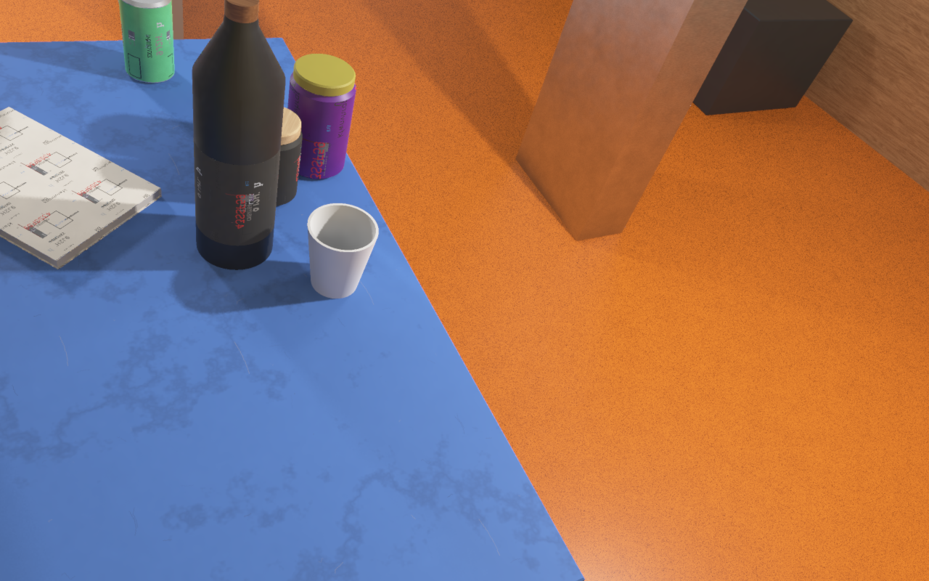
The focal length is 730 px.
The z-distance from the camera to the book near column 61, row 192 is 850 millimetres.
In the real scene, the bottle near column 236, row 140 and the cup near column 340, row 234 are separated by 182 millimetres, point to point.
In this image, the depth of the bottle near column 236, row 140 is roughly 722 millimetres.
